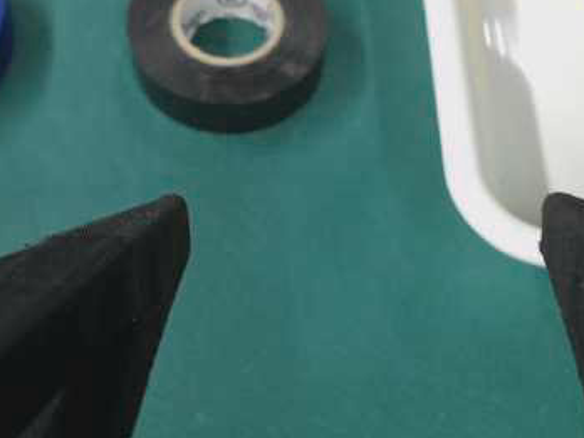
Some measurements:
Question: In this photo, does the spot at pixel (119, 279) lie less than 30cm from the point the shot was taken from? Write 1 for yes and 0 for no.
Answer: 1

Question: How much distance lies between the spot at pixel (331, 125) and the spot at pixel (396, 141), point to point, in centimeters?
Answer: approximately 2.2cm

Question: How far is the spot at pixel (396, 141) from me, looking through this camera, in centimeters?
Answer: approximately 35.9cm

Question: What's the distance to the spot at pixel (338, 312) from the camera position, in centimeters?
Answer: approximately 33.0cm

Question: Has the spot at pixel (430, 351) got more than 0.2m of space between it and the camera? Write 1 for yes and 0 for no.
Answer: 1

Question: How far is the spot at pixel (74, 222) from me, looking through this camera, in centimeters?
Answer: approximately 34.3cm

